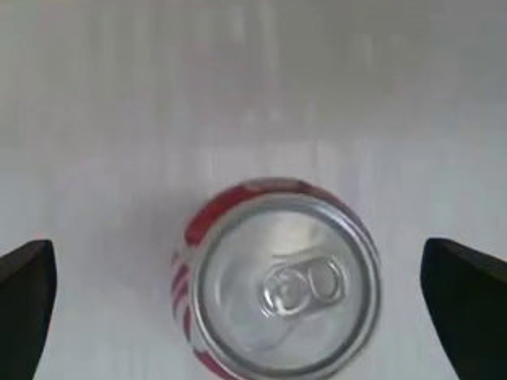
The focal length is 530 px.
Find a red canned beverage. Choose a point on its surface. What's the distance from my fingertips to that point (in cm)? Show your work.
Where the fingertips would meet: pixel (244, 271), depth ~ 10.9 cm
Red canned beverage: pixel (277, 259), depth ~ 14.7 cm
Ahead = object depth - fingertip depth = 14.7 - 10.9 = 3.8 cm
Right of the fingertips ~ 1.3 cm
Down from the fingertips ~ 0.3 cm
Straight-line distance = sqrt(ahead**2 + right**2 + down**2) = sqrt(3.8**2 + 1.3**2 + 0.3**2) = 4.0 cm
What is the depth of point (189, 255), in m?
0.155
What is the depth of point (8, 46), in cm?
27.2
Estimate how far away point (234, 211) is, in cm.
15.1
